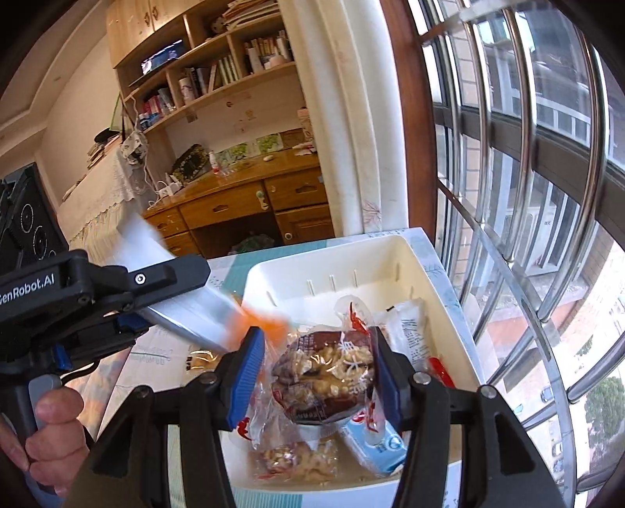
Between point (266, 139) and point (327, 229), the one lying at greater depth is point (266, 139).
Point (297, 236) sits 1.100 meters from the camera.
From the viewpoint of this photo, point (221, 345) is 0.125 meters away.
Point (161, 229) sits 1.155 meters from the camera.
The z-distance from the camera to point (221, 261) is 0.593 meters.
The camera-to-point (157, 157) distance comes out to 1.211 meters.
